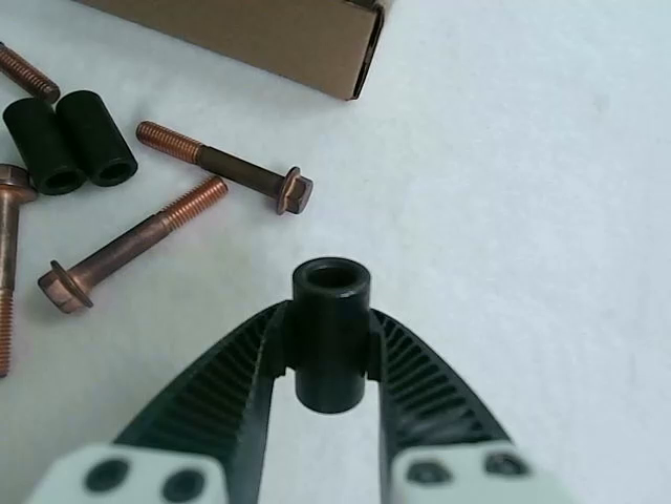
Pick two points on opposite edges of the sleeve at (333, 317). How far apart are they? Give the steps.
Physical span ≈ 4.4 cm
Opposite edges: (330, 413), (336, 257)
Apparent span = √((336 - 330)² + (413 - 257)²) = 156 px
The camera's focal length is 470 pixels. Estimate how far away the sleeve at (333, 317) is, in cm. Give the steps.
Depth = focal length × physical span / apparent span = 470 × 4.4 / 156 = 13.3 cm
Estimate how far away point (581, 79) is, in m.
0.249
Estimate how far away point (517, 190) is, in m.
0.221
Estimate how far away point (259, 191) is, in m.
0.198
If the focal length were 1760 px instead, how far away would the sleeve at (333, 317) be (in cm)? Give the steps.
Depth = focal length × physical span / apparent span = 1760 × 4.4 / 156 = 49.6 cm
